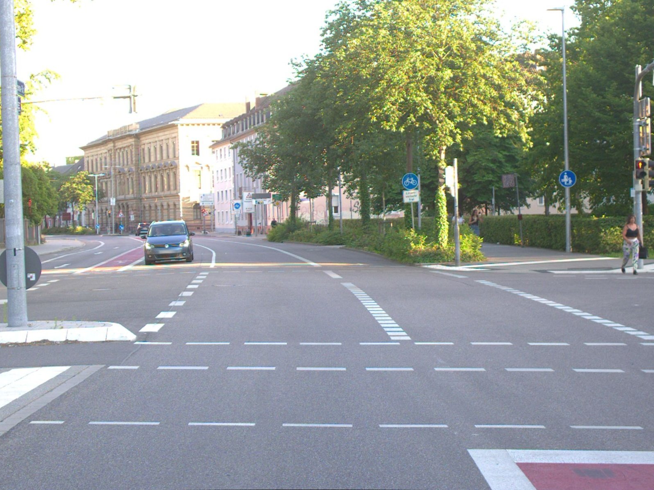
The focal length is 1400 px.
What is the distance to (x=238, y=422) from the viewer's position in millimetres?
10558

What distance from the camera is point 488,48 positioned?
142ft

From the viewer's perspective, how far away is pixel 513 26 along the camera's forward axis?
46.4 meters

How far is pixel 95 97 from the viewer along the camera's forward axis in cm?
4348

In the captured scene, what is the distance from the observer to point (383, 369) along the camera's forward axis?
1426cm

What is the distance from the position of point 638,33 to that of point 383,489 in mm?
43321

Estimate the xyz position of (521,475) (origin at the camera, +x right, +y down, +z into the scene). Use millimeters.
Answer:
(1167, 1376, 8446)

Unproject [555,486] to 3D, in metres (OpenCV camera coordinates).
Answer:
(1.30, 1.37, 8.01)

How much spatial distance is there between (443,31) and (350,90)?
9317mm

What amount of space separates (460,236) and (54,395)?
115ft

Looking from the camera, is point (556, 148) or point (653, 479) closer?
point (653, 479)

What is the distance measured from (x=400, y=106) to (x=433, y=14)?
399 centimetres

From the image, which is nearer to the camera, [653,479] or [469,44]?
[653,479]

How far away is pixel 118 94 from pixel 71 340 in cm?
2687

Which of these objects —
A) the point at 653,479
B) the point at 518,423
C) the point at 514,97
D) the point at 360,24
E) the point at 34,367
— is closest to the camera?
the point at 653,479

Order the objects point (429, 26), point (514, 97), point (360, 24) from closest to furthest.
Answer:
1. point (429, 26)
2. point (514, 97)
3. point (360, 24)

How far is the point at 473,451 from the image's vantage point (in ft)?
30.4

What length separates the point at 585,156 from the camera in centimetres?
5143

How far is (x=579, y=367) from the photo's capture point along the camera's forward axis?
14.7m

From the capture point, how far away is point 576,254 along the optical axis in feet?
155

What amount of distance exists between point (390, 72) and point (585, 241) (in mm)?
10935

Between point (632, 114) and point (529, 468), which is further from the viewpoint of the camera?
point (632, 114)

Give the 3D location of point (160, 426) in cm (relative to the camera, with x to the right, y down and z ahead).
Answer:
(-122, 132, 1020)
